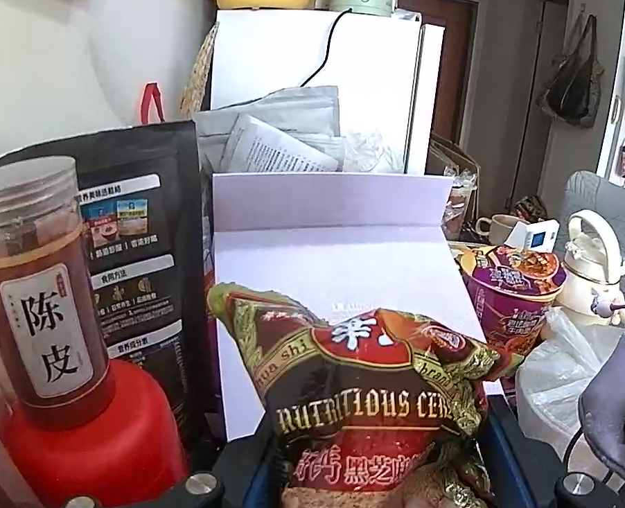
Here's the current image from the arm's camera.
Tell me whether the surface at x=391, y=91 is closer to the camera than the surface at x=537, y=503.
no

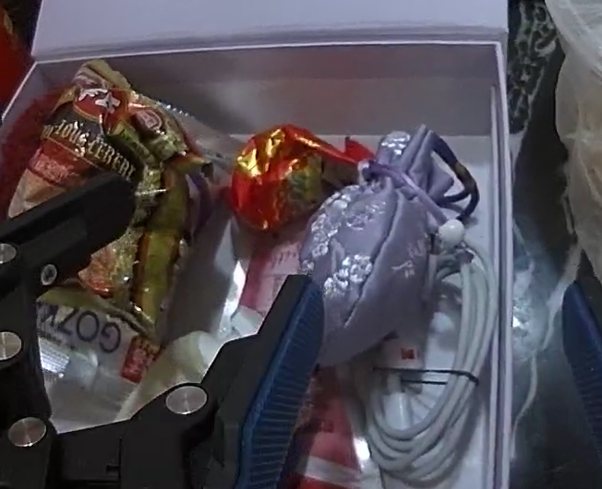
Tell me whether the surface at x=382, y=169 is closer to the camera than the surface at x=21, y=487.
no

